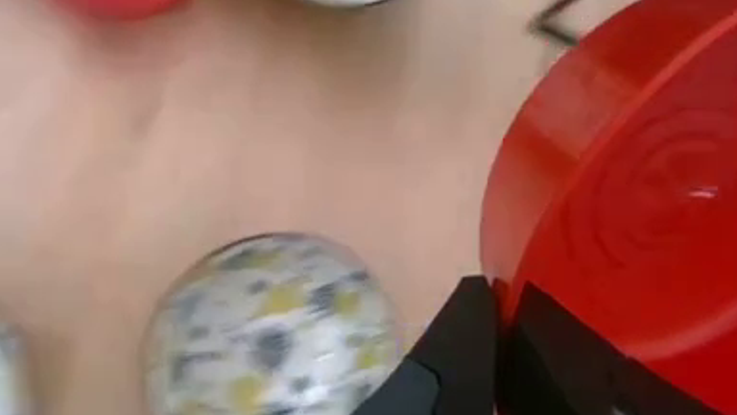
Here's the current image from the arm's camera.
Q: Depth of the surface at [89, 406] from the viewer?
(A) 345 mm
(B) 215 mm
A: (A)
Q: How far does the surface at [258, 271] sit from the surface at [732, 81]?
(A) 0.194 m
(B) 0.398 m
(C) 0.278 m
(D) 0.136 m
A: (C)
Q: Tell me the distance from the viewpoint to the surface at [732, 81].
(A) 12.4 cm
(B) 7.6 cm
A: (A)
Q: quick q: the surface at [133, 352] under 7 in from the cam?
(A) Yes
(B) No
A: (B)
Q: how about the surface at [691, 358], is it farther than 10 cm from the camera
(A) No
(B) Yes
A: (B)
